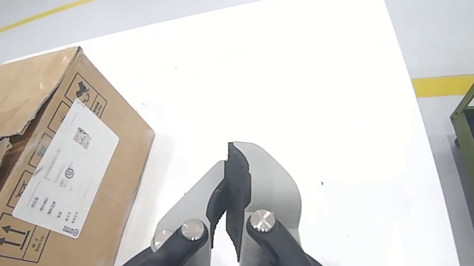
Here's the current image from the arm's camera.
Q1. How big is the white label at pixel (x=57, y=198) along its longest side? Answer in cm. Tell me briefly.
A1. 12.7 cm.

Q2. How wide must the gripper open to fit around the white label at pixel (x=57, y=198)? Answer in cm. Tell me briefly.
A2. The white label at pixel (x=57, y=198): about 6.8 cm.

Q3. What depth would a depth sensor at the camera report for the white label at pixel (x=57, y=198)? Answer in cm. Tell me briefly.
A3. Roughly 24.5 cm.

